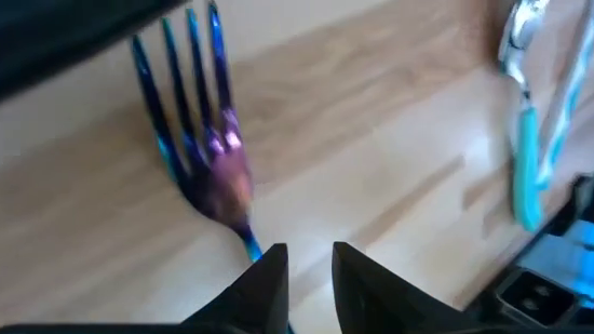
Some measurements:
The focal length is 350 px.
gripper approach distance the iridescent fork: 0.013m
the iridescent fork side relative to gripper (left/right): left
